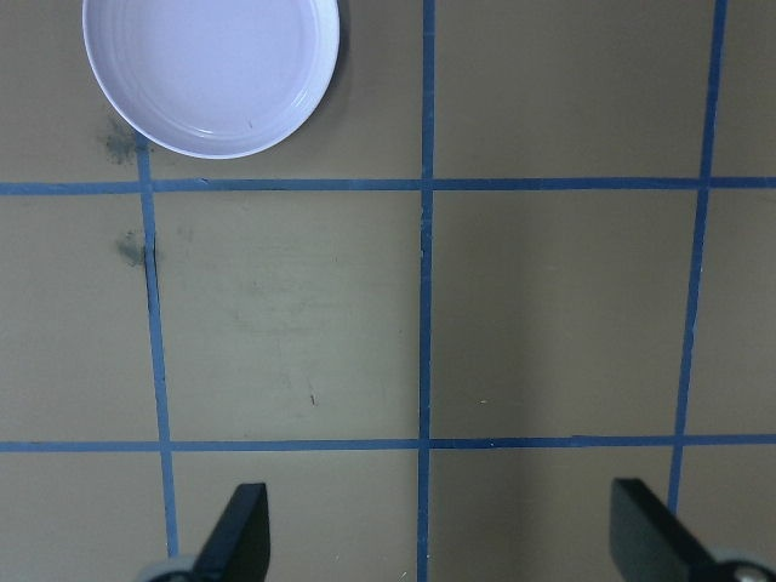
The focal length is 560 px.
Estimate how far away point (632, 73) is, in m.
0.47
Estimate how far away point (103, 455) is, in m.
0.53
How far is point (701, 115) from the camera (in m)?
0.48
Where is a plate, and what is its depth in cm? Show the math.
Pixel: (214, 78)
Opposite edges: (97, 79), (330, 79)
Span in pixels = 330 - 97 = 233 px
Actual span ≈ 18.2 cm
Distance = focal length * actual span / span in pixels = 560 * 18.2 / 233 = 43.7 cm
